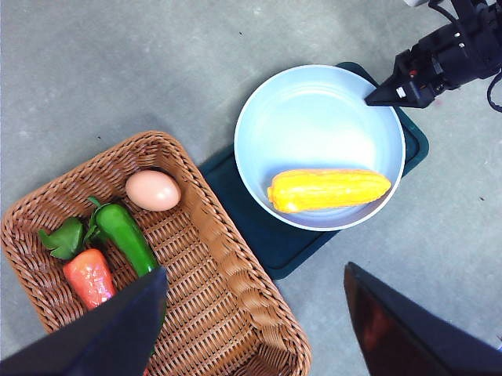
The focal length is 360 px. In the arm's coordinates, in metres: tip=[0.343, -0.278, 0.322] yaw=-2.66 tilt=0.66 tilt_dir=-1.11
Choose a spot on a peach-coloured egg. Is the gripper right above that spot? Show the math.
Peach-coloured egg: at (153, 190)
Going straight down, the gripper lands at: (255, 290)
Gap right in the image: about -0.108 m
Gap up in the image: about 0.102 m
Image right, in the arm's axes = (cos(yaw), sin(yaw)) = (cos(-2.66), sin(-2.66)) = (-0.886, -0.463)
Image up, in the arm's axes = (-sin(yaw), cos(yaw)) = (0.463, -0.886)
Move = gap right * image right + gap up * image up = -0.108 * (-0.886, -0.463) + 0.102 * (0.463, -0.886) = (0.143, -0.040) m
New position = tip + move = (0.343, -0.278) + (0.143, -0.040) = (0.486, -0.318) m
Distance to move = sqrt(0.143^2 + (-0.040)^2) = 0.148 m
Lined up (within 0.02 m)? 0.148 >= 0.02, so no
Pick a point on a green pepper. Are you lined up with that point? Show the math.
Green pepper: at (129, 239)
Going straight down, the gripper lands at: (255, 290)
Gap right in the image: about -0.132 m
Gap up in the image: about 0.052 m
Image right, in the arm's axes = (cos(yaw), sin(yaw)) = (cos(-2.66), sin(-2.66)) = (-0.886, -0.463)
Image up, in the arm's axes = (-sin(yaw), cos(yaw)) = (0.463, -0.886)
Move = gap right * image right + gap up * image up = -0.132 * (-0.886, -0.463) + 0.052 * (0.463, -0.886) = (0.141, 0.015) m
New position = tip + move = (0.343, -0.278) + (0.141, 0.015) = (0.484, -0.263) m
Distance to move = sqrt(0.141^2 + 0.015^2) = 0.142 m
Lined up (within 0.02 m)? 0.142 >= 0.02, so no
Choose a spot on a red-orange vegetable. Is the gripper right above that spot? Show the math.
Red-orange vegetable: at (90, 277)
Going straight down, the gripper lands at: (255, 290)
Gap right in the image: about -0.165 m
Gap up in the image: about 0.013 m
Image right, in the arm's axes = (cos(yaw), sin(yaw)) = (cos(-2.66), sin(-2.66)) = (-0.886, -0.463)
Image up, in the arm's axes = (-sin(yaw), cos(yaw)) = (0.463, -0.886)
Move = gap right * image right + gap up * image up = -0.165 * (-0.886, -0.463) + 0.013 * (0.463, -0.886) = (0.152, 0.065) m
New position = tip + move = (0.343, -0.278) + (0.152, 0.065) = (0.495, -0.213) m
Distance to move = sqrt(0.152^2 + 0.065^2) = 0.165 m
Lined up (within 0.02 m)? 0.165 >= 0.02, so no
